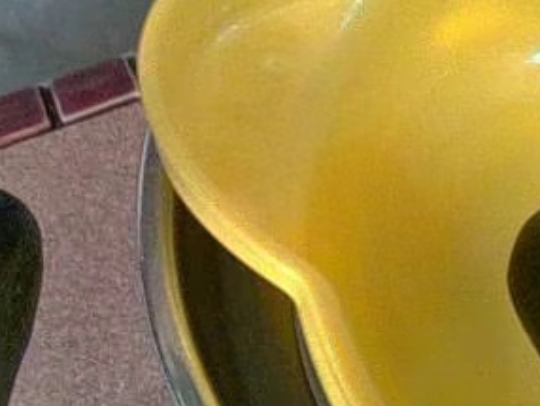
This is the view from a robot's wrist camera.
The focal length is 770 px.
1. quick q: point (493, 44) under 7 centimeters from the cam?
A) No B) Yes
A)
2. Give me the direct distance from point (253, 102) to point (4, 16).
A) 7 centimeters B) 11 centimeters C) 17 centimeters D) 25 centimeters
D)
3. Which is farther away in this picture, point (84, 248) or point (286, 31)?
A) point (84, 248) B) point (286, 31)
A)
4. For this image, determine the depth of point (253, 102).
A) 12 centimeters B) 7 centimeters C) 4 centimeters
A)
